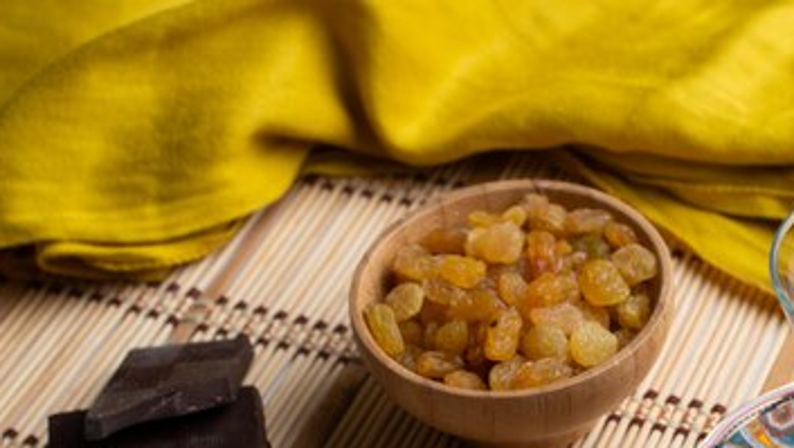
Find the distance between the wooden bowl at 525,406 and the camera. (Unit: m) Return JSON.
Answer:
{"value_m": 0.656}
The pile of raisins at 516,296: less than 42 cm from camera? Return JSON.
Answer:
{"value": false}
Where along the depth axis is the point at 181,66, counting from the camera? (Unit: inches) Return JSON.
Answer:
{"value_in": 29.9}
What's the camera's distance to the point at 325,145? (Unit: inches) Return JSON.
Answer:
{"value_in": 30.8}
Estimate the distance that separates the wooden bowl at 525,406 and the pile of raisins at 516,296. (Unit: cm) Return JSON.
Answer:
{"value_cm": 3.4}
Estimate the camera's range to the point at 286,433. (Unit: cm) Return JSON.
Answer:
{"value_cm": 70.5}
